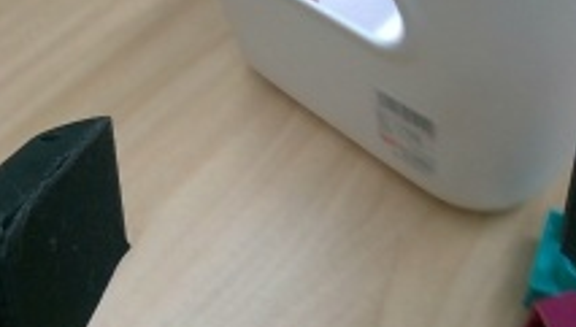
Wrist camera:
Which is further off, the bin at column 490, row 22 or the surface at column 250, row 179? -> the surface at column 250, row 179
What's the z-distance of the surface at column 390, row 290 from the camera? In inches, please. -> 8.8 inches
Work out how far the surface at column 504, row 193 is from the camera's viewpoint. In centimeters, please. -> 21.3 centimeters
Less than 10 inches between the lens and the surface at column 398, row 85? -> yes
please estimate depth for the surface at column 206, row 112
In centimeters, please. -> 29.2 centimeters
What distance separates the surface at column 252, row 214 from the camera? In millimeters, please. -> 254 millimeters
